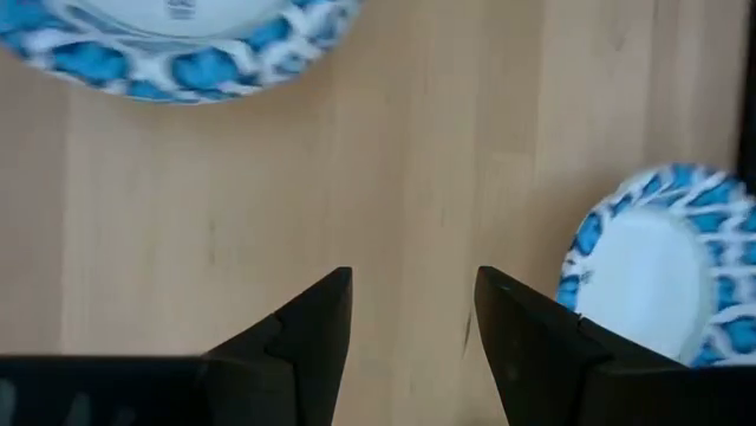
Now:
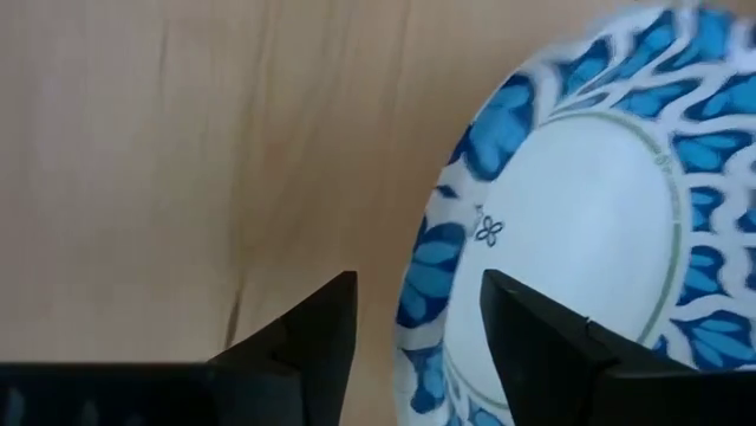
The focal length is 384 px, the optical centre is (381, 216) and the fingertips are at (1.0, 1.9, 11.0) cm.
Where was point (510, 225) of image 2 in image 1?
[598, 272]
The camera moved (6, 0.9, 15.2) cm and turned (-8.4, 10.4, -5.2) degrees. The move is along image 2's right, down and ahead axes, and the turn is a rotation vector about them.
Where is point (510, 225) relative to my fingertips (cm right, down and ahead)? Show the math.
In image 1: (598, 272)
Lens distortion: too large to triangulate
Depth by eye ≈ 14.0 cm
Right of the camera = (x - centre x) · depth / focal length = (510 - 381) · 14.0 / 384 = 4.7 cm
Down from the camera = (y - centre y) · depth / focal length = (225 - 216) · 14.0 / 384 = 0.3 cm
Offset = (right, down, depth) - fingertips = (4.7, 0.3, 14.0) - (1.0, 1.9, 11.0) = (3.7, -1.6, 3.0) cm
Between the fingers? no
